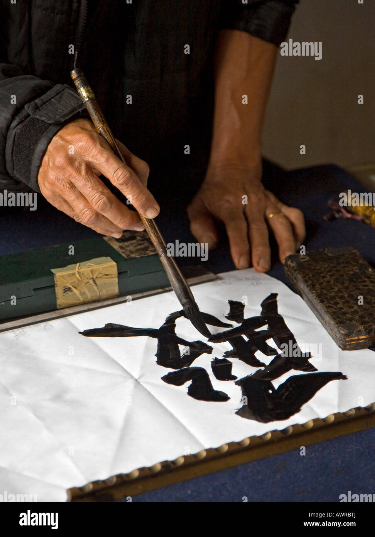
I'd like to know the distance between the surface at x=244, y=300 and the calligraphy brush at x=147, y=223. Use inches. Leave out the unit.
5.2
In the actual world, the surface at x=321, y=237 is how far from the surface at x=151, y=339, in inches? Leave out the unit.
12.4
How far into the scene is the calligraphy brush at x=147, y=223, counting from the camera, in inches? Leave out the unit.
31.1
